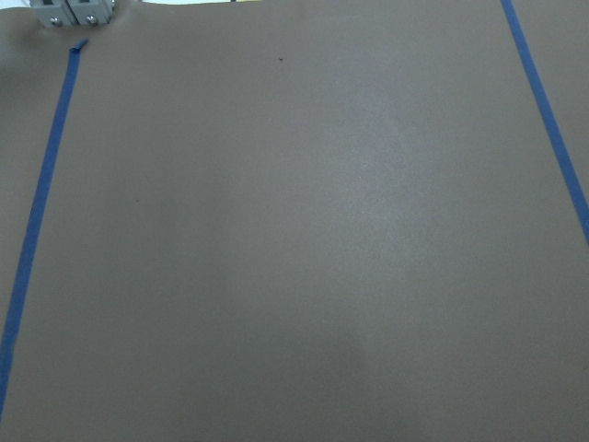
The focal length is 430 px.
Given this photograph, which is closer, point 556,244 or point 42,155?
point 556,244

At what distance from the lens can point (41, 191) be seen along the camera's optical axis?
325 mm

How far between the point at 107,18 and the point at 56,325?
27.9cm

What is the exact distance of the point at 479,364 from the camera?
264mm

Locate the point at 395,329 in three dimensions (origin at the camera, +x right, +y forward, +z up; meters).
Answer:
(0.064, 0.274, -0.070)

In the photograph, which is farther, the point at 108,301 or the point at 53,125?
the point at 53,125

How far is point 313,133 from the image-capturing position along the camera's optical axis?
0.343m

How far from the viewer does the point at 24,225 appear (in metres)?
0.312

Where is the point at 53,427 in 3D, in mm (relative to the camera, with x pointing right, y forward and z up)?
(-143, 251, -123)

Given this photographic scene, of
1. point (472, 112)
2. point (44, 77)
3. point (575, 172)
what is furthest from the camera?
point (44, 77)

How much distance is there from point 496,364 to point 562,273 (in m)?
0.081

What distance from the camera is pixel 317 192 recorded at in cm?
31.9

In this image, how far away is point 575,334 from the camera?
270 millimetres

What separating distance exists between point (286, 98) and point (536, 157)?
0.203m

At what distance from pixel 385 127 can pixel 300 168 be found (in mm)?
79

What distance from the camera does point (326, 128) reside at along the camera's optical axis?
0.345 metres

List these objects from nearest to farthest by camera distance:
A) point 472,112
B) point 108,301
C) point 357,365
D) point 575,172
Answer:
1. point 357,365
2. point 108,301
3. point 575,172
4. point 472,112

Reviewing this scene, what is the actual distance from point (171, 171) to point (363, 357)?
197mm

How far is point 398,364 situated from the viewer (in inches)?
10.41

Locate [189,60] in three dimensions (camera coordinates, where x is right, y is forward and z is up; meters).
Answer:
(-0.095, 0.381, 0.142)

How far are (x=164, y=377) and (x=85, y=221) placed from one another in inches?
5.15

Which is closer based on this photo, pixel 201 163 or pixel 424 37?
pixel 201 163

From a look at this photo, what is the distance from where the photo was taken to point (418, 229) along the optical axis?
304 millimetres
